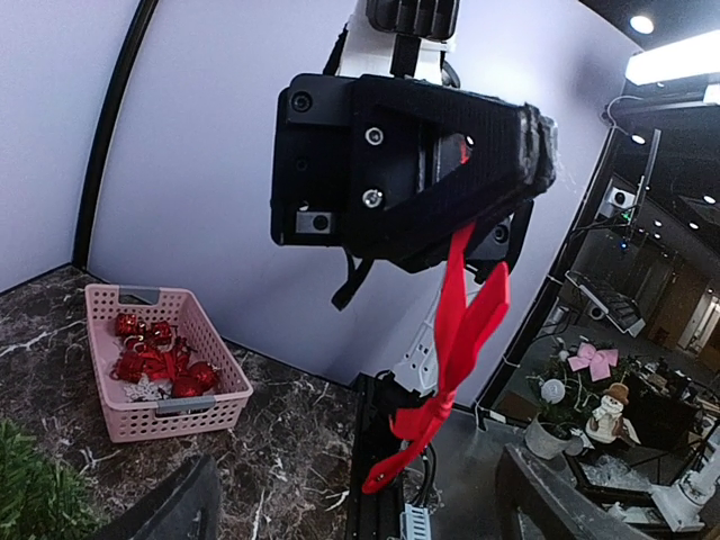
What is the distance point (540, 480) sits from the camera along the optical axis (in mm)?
70

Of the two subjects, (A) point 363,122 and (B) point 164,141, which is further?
(B) point 164,141

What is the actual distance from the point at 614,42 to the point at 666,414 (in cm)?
344.0

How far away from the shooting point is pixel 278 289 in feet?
2.56

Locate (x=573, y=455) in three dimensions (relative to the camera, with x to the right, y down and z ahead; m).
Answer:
(0.530, 0.436, 0.743)

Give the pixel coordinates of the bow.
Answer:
(456, 338)

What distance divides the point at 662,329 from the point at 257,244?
461.7cm

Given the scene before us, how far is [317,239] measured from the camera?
151mm

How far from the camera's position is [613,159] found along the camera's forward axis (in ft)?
2.10

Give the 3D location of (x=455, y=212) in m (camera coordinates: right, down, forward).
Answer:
(0.026, -0.015, 0.093)

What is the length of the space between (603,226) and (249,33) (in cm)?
80.6

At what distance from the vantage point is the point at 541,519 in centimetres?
6.1

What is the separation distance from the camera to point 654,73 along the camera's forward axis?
1.439 ft

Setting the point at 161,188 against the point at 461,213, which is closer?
the point at 461,213

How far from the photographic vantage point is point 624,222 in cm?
62.9

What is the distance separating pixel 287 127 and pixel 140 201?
30.10 inches

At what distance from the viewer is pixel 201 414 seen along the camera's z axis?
1.544ft

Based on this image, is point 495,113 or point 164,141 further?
point 164,141
